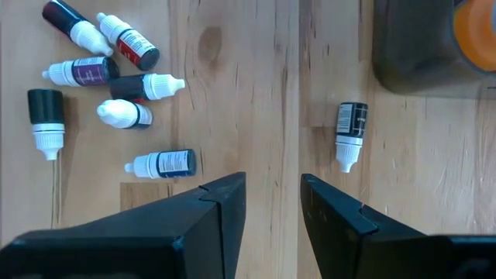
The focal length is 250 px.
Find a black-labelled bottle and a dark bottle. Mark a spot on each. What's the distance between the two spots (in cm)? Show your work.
Black-labelled bottle: at (45, 99), depth ≈ 17.1 cm
Dark bottle: at (435, 37), depth ≈ 11.5 cm
Gap in the image plane ≈ 22.7 cm
Depth gap = 17.1 - 11.5 = 5.6 cm
Total distance = sqrt(gap in the image plane^2 + depth gap^2) = sqrt(22.7^2 + 5.6^2) = 23.4 cm
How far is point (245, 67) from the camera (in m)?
0.185
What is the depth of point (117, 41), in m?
0.169
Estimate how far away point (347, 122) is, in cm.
17.1
